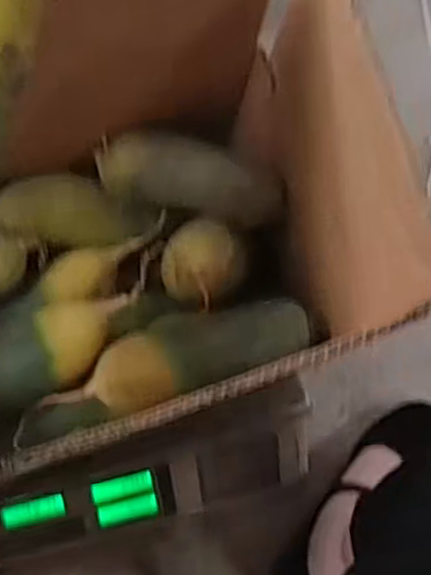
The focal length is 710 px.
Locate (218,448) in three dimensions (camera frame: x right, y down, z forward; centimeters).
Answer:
(0.2, 15.0, 65.2)

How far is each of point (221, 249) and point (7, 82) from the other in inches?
10.84

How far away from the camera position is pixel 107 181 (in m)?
0.524

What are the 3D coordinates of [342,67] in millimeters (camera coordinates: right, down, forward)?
(66, -116, 409)

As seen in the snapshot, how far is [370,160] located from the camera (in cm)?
40.6

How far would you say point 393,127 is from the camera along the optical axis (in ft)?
1.241

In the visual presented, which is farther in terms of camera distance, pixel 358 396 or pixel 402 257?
pixel 358 396

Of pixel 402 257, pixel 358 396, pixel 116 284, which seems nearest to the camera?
pixel 402 257

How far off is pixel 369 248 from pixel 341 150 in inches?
2.33

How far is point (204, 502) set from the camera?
67.8 centimetres

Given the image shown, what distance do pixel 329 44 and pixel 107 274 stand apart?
221 mm

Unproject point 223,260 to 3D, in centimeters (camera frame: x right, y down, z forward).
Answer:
(0.5, -1.8, 51.3)

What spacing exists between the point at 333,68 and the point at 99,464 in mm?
375

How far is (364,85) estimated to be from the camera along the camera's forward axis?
393 millimetres

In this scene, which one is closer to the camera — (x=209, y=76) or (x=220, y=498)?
(x=209, y=76)

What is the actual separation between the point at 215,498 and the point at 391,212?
15.14 inches

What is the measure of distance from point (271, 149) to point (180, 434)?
10.19 inches

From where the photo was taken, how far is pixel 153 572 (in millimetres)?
678

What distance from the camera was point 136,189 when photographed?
20.44 inches

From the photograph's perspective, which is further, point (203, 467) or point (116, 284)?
point (203, 467)

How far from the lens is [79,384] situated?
0.481 m

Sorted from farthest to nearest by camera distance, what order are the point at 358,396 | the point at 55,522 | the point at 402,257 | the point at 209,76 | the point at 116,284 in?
the point at 358,396, the point at 55,522, the point at 116,284, the point at 209,76, the point at 402,257

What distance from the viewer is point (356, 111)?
0.407m
